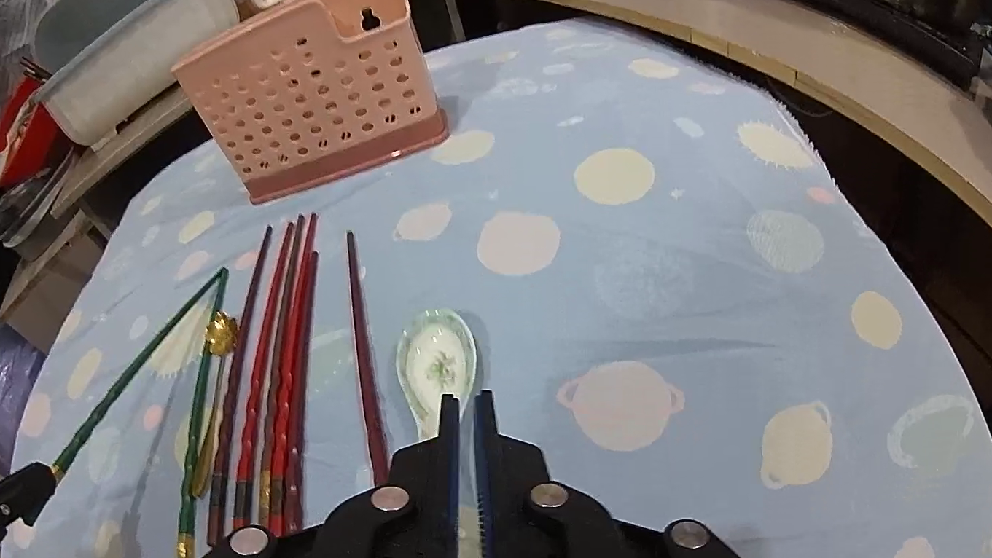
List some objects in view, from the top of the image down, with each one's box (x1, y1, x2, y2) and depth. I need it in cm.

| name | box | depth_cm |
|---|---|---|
| red chopstick | [267, 213, 317, 535] | 20.3 |
| red chopstick | [233, 223, 294, 530] | 18.6 |
| red chopstick | [207, 226, 273, 548] | 19.0 |
| red chopstick | [283, 251, 319, 535] | 17.6 |
| white ceramic spoon | [396, 310, 477, 441] | 21.4 |
| gold spoon | [190, 311, 238, 498] | 25.6 |

